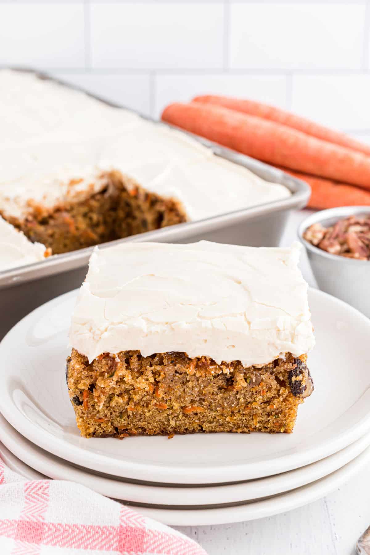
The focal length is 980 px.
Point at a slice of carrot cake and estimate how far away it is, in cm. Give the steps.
Location: (190, 341)
Endpoints: (71, 354), (311, 326)
Apparent size = √((311 − 71)² + (354 − 326)²) = 242 px
True size ≈ 7.5 cm
Depth = focal length × true size / apparent size = 980 × 7.5 / 242 = 30.4 cm
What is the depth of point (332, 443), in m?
0.29
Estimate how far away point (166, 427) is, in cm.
30.9
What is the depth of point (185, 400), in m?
0.31
